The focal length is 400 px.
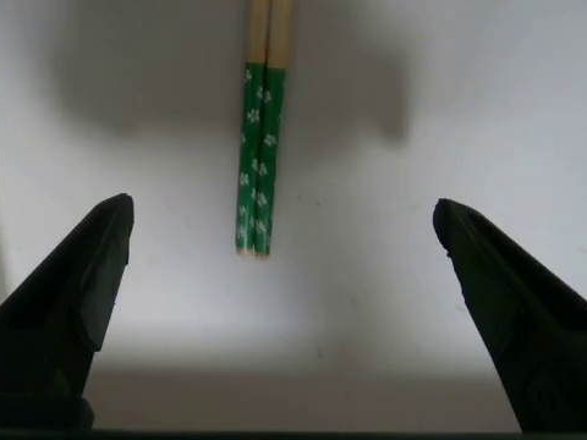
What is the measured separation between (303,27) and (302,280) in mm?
103

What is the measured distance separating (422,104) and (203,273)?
112mm

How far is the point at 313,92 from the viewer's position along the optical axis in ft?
0.487

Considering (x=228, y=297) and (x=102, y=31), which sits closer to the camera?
(x=102, y=31)

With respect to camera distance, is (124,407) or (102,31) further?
(124,407)

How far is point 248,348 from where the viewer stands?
0.194 metres

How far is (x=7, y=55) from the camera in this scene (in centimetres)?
12.9

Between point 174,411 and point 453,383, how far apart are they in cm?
14.6

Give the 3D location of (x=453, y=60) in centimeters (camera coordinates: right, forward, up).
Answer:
(5.7, 14.9, 5.7)

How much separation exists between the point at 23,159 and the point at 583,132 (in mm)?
216

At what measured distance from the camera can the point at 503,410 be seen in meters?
0.225

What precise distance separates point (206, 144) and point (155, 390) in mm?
131

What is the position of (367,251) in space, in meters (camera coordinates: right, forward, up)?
(0.032, 0.178, -0.014)

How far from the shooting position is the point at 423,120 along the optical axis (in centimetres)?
15.7

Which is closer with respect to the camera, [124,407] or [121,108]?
[121,108]

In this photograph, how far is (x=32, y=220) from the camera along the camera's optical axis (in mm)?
156

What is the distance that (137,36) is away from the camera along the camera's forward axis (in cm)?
13.5

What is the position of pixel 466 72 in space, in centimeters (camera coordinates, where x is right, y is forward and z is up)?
(6.2, 15.1, 5.3)

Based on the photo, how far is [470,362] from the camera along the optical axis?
209mm

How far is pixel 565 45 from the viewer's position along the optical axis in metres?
0.150

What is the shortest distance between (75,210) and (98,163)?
0.023 meters
